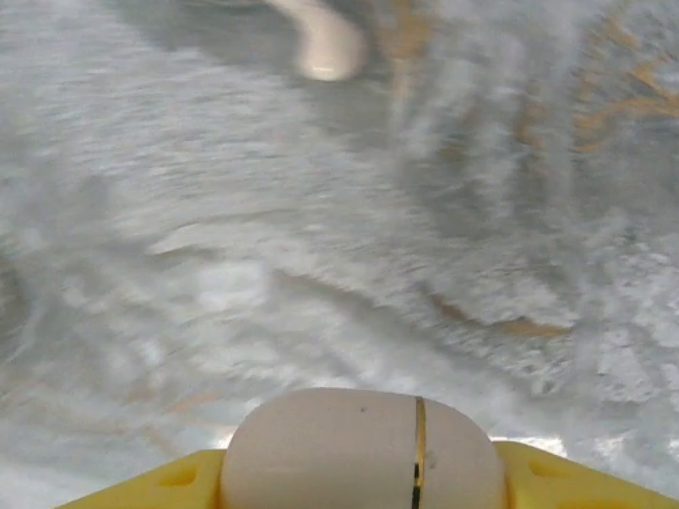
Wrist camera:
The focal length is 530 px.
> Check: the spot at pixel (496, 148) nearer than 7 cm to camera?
no
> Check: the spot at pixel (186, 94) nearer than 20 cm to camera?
yes
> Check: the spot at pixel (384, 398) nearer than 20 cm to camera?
yes
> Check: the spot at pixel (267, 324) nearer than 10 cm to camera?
no
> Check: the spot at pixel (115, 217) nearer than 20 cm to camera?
yes
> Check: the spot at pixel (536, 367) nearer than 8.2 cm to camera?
no
